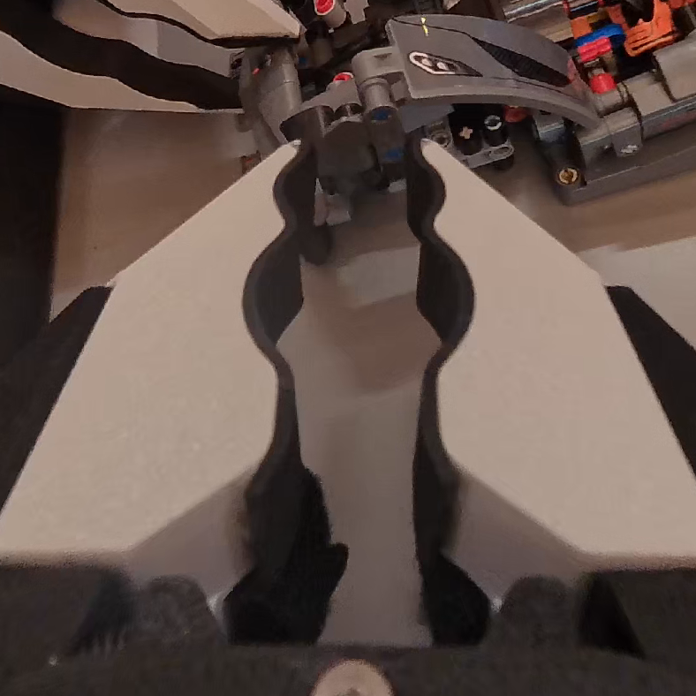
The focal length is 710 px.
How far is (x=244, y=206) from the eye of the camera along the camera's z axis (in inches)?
4.22

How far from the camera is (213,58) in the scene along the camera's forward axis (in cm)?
25.9

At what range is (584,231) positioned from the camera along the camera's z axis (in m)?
0.212

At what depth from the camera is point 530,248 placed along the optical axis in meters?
0.099

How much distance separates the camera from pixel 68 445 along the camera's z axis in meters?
0.076

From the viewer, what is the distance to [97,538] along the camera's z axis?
0.069m

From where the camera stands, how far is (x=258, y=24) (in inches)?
7.60
